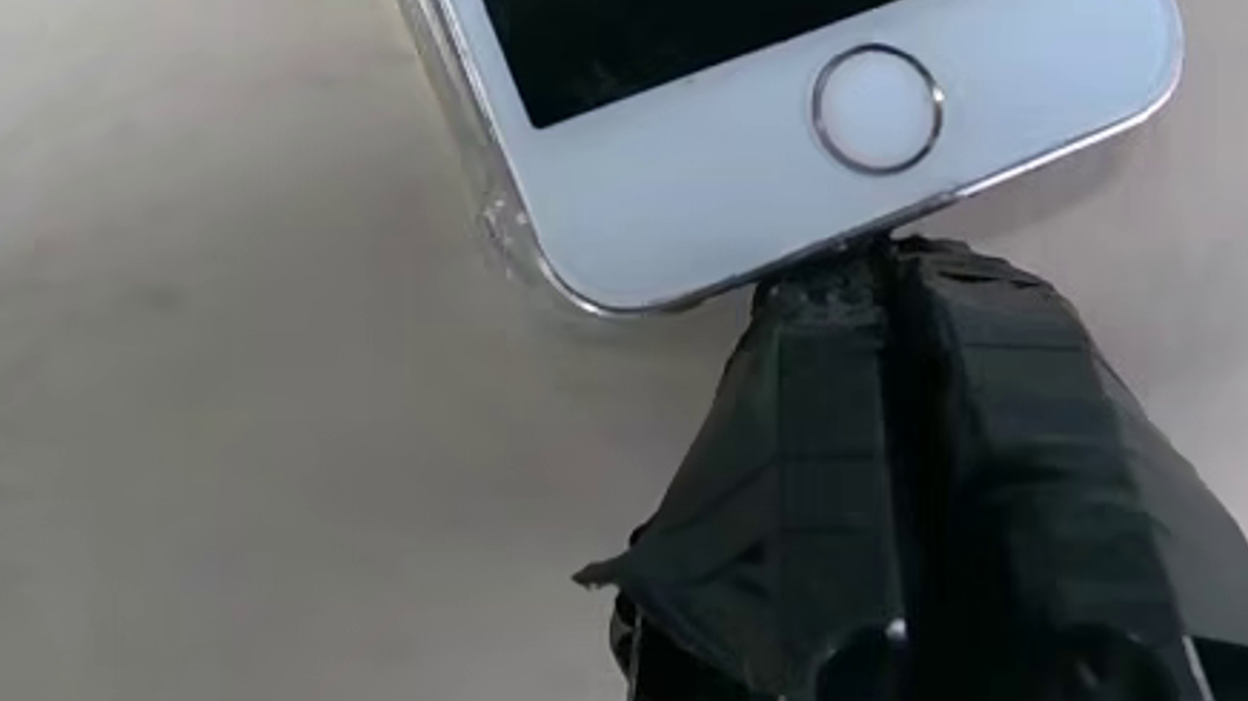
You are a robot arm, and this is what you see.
I'd like to know the width of the home button.
1.1 centimeters

Quick one: depth of the home button?
9.3 centimeters

